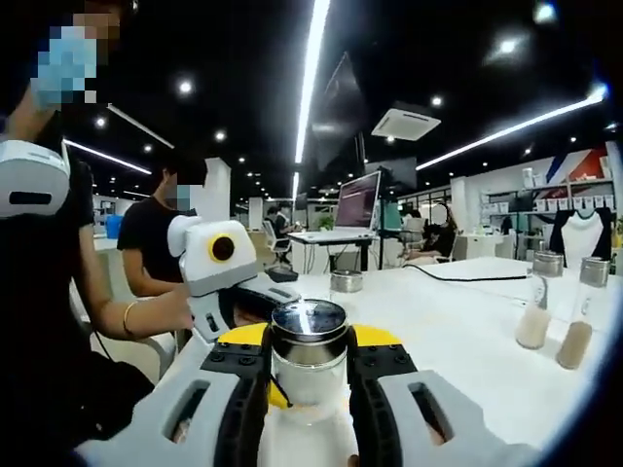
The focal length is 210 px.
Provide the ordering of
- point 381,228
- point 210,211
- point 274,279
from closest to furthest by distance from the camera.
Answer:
point 274,279
point 381,228
point 210,211

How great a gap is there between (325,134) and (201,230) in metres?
0.976

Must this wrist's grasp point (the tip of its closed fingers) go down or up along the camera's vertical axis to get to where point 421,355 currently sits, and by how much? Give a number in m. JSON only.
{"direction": "down", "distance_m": 0.092}

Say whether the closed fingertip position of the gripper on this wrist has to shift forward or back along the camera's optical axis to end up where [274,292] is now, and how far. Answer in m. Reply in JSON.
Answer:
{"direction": "forward", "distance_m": 0.063}

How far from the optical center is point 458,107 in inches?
87.43

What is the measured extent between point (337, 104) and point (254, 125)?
321.3 cm

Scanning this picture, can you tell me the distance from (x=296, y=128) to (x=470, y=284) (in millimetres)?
3924

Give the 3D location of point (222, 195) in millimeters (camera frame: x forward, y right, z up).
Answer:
(4905, -2228, 1001)

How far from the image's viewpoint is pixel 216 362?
62 millimetres

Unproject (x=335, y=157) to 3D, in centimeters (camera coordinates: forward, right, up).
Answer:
(92.3, 12.4, 36.4)

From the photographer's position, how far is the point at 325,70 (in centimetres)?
199.3

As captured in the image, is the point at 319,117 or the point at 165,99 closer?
the point at 319,117

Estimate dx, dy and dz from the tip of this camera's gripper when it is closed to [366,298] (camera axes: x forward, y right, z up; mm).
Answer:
(291, 113, -84)

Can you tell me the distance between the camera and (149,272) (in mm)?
685

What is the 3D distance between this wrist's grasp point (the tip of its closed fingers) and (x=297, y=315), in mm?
25

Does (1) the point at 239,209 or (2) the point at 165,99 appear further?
(1) the point at 239,209

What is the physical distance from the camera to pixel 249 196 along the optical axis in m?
5.790

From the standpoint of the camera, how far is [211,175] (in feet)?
14.547

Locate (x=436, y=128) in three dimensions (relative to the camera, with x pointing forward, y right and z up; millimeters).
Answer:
(3045, 2468, 2038)

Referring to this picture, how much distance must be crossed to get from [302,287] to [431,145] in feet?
15.781

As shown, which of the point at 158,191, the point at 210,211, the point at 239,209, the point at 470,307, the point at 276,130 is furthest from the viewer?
the point at 239,209

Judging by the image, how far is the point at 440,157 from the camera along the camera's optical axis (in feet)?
12.706

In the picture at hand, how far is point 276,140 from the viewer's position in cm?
409.8

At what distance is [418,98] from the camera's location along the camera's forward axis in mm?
2288

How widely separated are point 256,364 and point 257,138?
4.511 metres

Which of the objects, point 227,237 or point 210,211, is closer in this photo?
point 227,237

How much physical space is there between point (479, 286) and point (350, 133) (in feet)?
2.250
